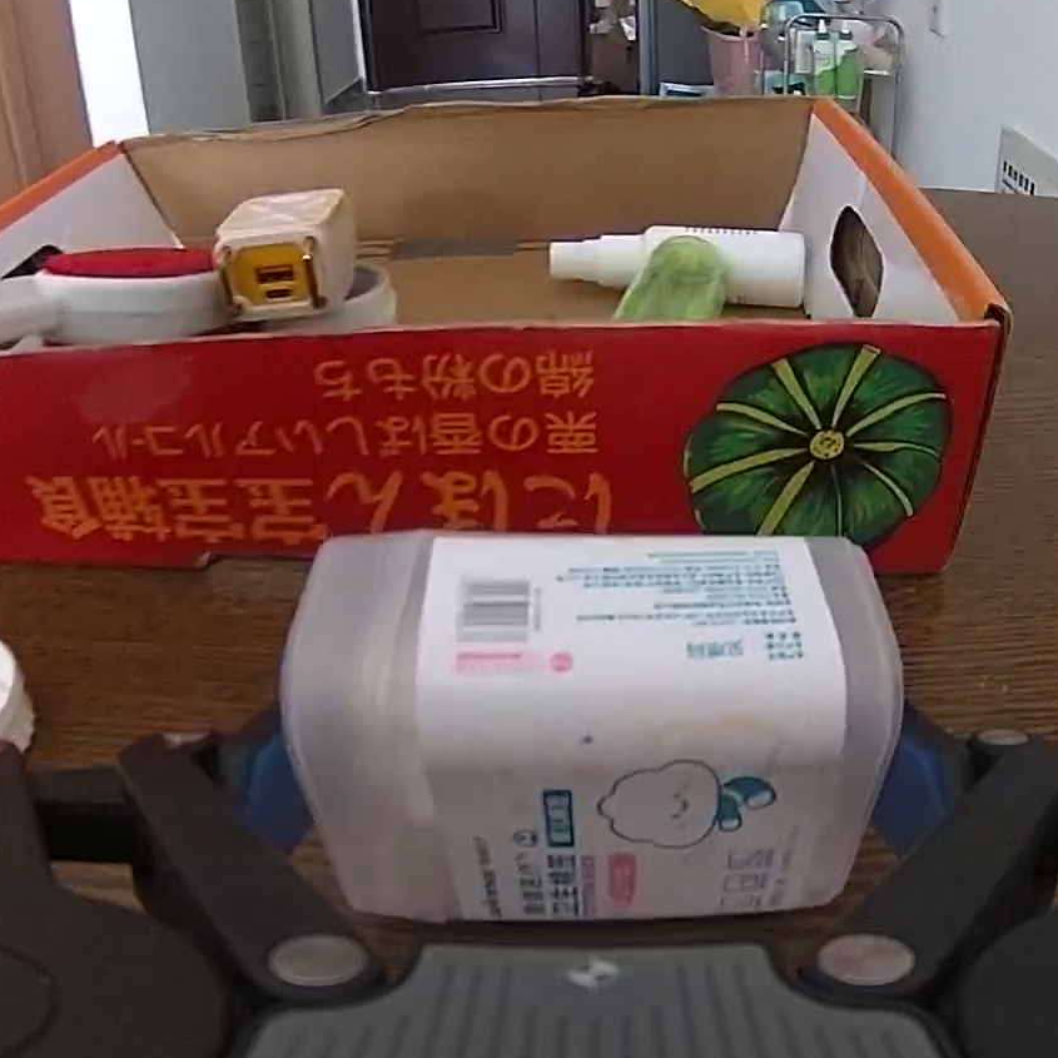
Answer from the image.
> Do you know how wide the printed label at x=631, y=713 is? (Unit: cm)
5.0
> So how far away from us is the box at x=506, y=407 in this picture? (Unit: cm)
19.3
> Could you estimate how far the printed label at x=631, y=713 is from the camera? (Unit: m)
0.105
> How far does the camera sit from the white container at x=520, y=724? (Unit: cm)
10.4
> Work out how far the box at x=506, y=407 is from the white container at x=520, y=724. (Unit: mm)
99
